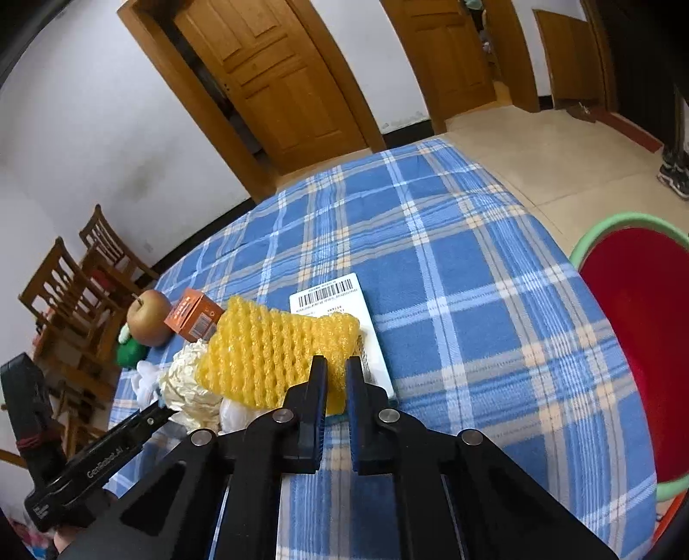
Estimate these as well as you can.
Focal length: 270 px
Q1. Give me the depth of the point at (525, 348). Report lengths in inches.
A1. 4.7 inches

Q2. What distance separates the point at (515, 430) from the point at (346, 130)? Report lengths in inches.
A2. 77.8 inches

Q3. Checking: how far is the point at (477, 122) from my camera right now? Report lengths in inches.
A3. 55.0 inches

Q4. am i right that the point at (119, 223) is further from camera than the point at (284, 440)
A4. yes

